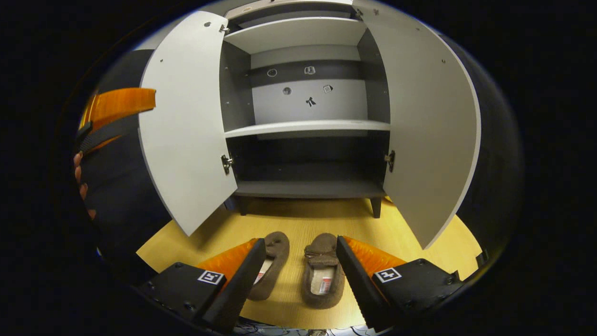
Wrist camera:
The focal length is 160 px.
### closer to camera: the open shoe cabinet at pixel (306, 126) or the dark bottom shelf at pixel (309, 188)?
the open shoe cabinet

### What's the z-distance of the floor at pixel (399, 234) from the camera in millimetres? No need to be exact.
328 millimetres

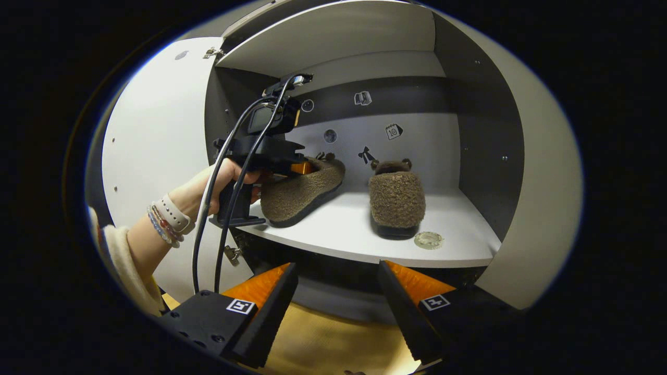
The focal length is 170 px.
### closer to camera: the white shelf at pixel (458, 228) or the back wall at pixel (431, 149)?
the white shelf

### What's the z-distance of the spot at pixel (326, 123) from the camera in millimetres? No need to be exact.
426 millimetres

